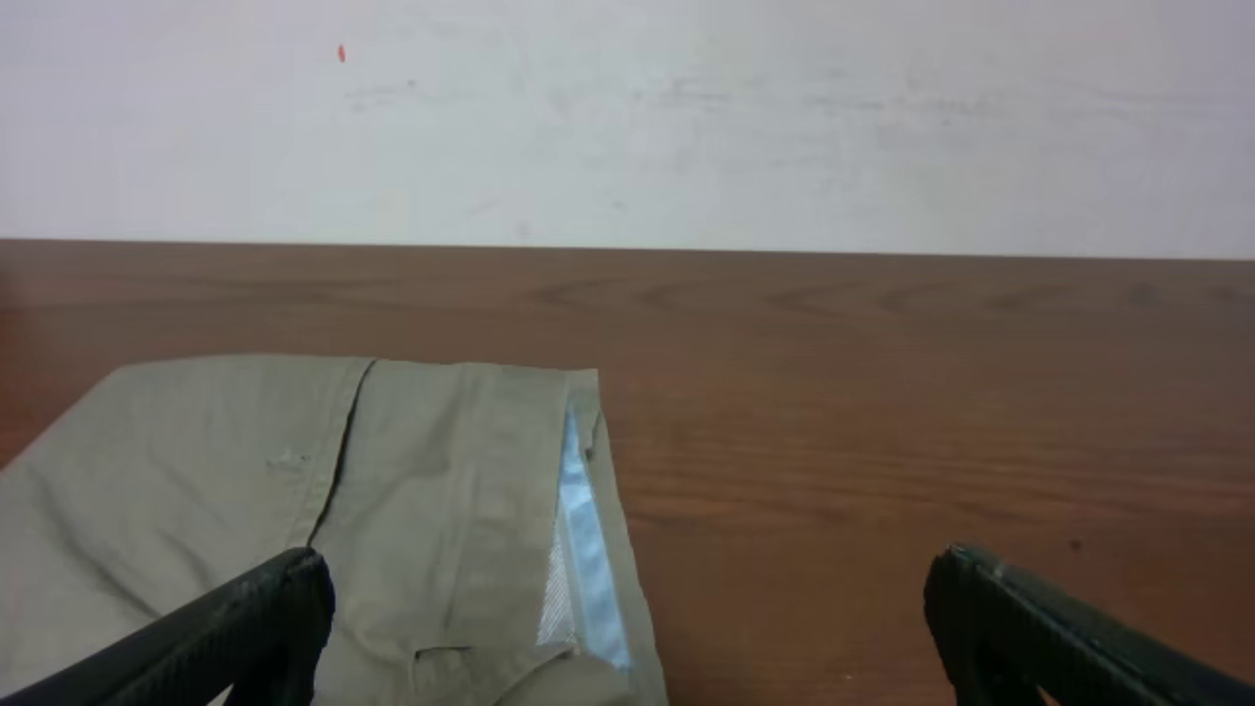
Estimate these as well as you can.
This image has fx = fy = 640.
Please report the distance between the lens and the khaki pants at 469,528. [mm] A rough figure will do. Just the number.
274
